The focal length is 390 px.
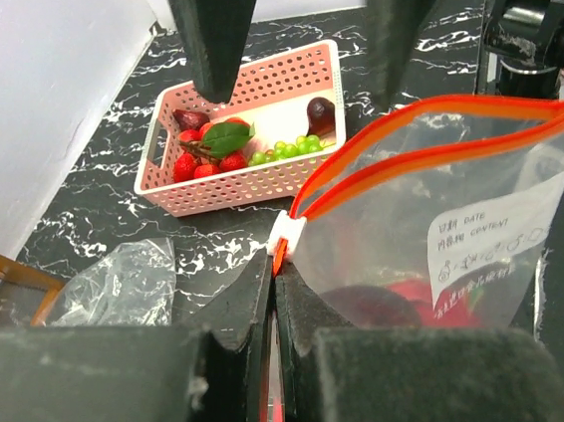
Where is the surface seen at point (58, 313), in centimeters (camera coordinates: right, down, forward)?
(-32.9, 15.0, 56.5)

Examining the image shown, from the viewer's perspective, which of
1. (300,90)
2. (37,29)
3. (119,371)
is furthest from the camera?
(37,29)

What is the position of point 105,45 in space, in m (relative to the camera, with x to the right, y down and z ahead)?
(-0.385, -0.361, 0.837)

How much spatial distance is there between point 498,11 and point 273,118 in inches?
13.11

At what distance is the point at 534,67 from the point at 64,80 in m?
0.789

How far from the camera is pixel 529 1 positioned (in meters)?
0.373

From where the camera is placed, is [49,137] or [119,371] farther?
[49,137]

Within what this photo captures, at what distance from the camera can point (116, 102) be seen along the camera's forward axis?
830 millimetres

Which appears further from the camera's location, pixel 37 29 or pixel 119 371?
pixel 37 29

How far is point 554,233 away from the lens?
39.7 centimetres

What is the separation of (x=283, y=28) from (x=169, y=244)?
480mm

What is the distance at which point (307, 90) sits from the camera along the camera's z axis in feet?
2.027

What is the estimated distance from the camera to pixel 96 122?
2.652 ft

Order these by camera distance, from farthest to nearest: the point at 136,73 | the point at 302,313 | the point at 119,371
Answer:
the point at 136,73 → the point at 302,313 → the point at 119,371

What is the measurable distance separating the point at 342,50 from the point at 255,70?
16.8 centimetres

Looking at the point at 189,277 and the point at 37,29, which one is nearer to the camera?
the point at 189,277

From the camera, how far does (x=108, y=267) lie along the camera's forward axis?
58.2 cm

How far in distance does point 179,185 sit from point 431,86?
0.377m

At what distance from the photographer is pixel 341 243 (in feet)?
0.525

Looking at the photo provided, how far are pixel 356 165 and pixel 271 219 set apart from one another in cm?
38.3

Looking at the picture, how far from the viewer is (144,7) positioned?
922mm

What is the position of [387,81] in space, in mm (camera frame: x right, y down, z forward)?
(30, -37, 111)

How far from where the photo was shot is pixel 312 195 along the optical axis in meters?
0.145
